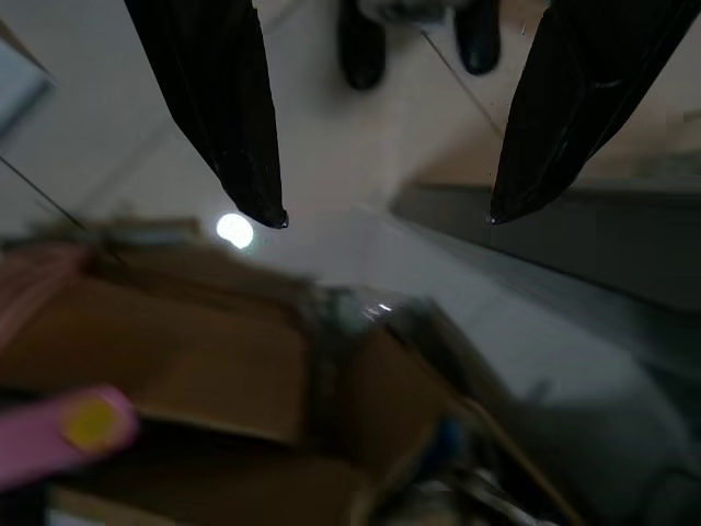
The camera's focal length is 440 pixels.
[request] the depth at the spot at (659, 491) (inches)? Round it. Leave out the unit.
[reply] 36
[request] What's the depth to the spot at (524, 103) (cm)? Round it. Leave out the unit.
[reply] 9
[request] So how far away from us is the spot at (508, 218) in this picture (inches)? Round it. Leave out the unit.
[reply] 4
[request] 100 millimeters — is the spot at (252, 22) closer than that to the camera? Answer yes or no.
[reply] Yes
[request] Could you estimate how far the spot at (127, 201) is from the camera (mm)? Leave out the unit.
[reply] 651
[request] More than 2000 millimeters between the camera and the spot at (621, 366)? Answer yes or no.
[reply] No
